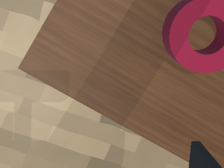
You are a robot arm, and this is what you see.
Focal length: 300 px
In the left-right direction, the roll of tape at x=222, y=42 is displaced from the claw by 11.2 centimetres to the right.
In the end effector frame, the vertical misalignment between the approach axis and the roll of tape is 3.9 centimetres up.
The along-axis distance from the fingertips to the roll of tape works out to 11.3 centimetres.
